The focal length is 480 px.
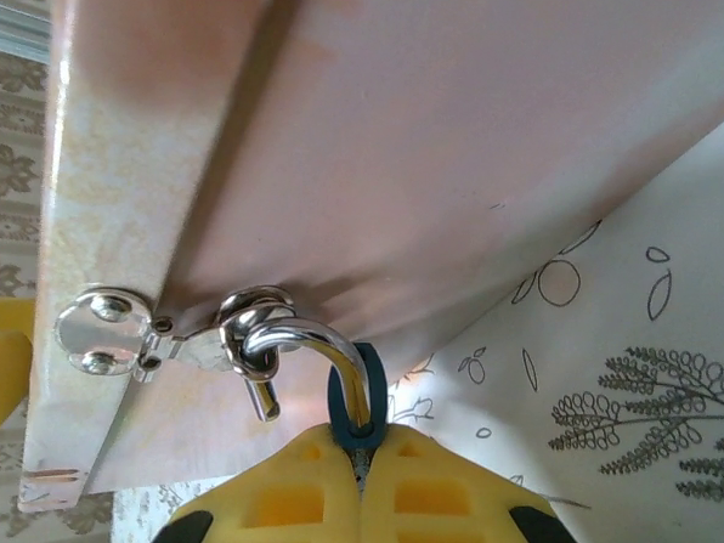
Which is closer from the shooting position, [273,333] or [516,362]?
[273,333]

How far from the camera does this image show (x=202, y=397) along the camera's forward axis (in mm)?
105

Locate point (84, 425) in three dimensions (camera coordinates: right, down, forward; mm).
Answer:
(-57, 31, 95)

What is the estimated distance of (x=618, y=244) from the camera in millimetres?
85

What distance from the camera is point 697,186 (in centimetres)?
7.5

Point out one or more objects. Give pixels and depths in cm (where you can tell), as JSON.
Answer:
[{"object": "padlock", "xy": [371, 401], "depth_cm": 8.8}, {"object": "metal hasp ring", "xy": [252, 326]}, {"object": "pink tin", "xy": [448, 140], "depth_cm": 6.2}]

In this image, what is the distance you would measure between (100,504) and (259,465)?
68.8 cm

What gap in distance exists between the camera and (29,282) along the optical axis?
0.60 metres

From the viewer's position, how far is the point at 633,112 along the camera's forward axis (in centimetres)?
6.7

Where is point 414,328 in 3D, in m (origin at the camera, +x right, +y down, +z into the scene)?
(0.012, 0.013, 0.108)

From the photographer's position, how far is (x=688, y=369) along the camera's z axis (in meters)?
0.07

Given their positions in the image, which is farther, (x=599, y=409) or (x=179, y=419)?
(x=179, y=419)

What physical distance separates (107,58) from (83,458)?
0.11m

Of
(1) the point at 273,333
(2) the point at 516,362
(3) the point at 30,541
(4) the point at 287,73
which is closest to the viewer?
(4) the point at 287,73

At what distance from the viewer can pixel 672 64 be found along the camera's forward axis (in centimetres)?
6.1

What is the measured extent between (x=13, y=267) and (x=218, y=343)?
2.160 ft

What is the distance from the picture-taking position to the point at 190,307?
0.07 metres

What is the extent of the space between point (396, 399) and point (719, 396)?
78 millimetres
